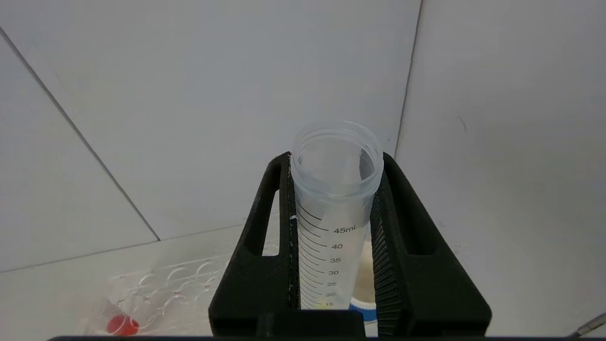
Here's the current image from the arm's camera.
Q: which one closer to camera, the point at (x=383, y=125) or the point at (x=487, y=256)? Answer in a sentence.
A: The point at (x=487, y=256) is the nearer one.
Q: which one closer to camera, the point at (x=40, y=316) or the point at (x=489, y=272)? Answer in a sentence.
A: The point at (x=489, y=272) is the nearer one.
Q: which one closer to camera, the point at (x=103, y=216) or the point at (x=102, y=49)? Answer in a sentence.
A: The point at (x=102, y=49) is the nearer one.
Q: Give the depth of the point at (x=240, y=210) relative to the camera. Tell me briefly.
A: Roughly 0.498 m.
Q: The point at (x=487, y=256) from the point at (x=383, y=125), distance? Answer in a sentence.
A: It's about 0.212 m.
